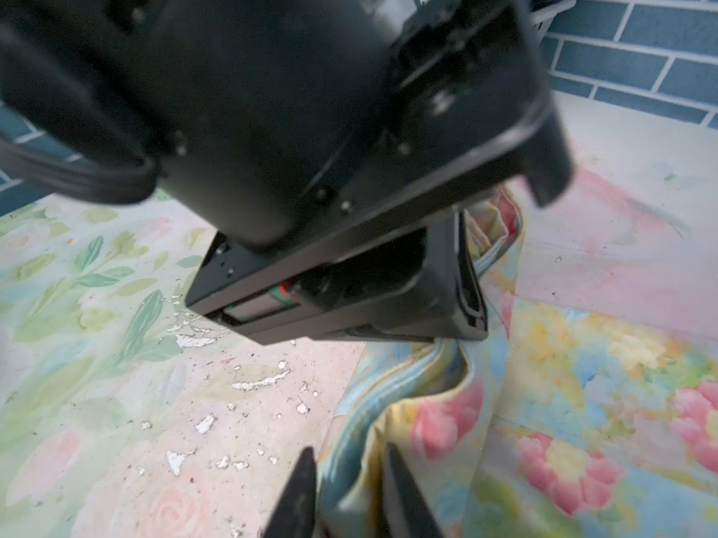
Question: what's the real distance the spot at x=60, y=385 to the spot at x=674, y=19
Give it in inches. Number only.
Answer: 27.1

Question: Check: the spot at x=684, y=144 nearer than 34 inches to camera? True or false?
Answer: true

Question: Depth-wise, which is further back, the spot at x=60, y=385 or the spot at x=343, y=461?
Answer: spot at x=60, y=385

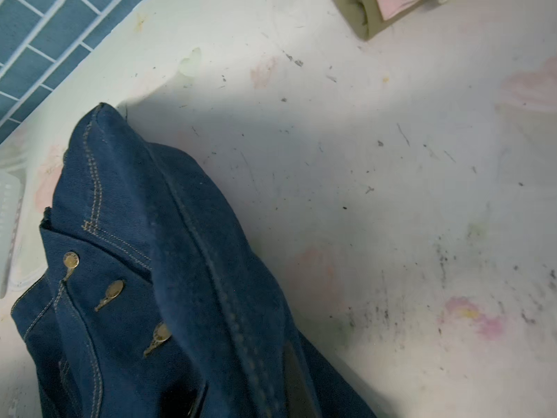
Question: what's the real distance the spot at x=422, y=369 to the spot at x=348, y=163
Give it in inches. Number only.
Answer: 5.2

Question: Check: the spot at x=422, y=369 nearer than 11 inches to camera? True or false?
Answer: true

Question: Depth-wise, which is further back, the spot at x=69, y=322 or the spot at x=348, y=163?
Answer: spot at x=69, y=322

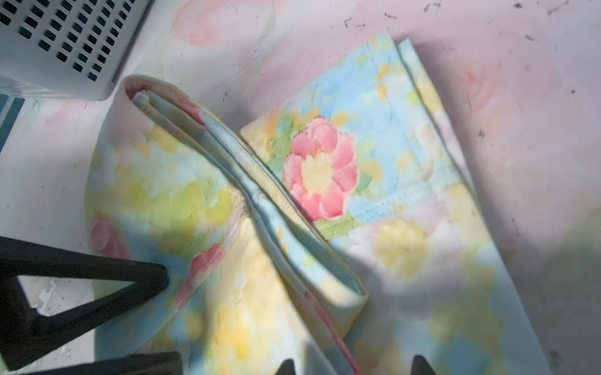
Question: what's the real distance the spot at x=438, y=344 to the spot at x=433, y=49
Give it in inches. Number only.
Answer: 5.5

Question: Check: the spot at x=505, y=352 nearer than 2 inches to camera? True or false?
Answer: false

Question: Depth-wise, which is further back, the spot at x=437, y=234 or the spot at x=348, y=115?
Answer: spot at x=348, y=115

